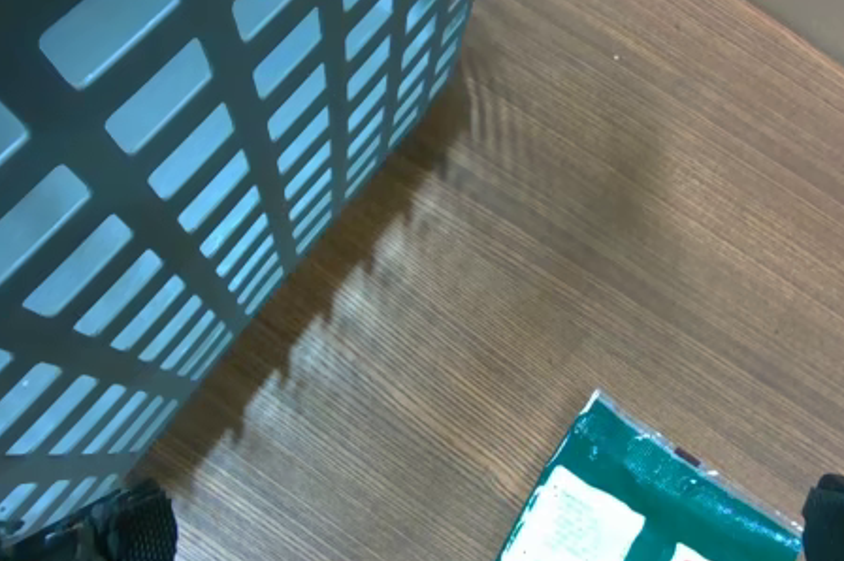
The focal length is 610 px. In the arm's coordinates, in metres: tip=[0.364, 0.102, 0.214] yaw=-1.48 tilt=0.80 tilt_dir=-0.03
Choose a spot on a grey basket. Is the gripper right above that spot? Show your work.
Grey basket: at (155, 106)
Spot straight below the gripper: (432, 508)
Gap right in the picture ≈ -0.069 m
Gap up in the picture ≈ 0.080 m
Picture right, in the arm's axes = (cos(yaw), sin(yaw)) = (cos(-1.48), sin(-1.48)) = (0.091, -0.996)
Picture up, in the arm's axes = (-sin(yaw), cos(yaw)) = (0.996, 0.091)
Move = gap right · picture right + gap up · picture up = -0.069 · (0.091, -0.996) + 0.080 · (0.996, 0.091) = (0.073, 0.076) m
New position = tip + move = (0.364, 0.102) + (0.073, 0.076) = (0.437, 0.178) m
Distance to move = √(0.073² + 0.076²) = 0.105 m
Lined up (within 0.02 m)? 0.105 ≥ 0.02, so no
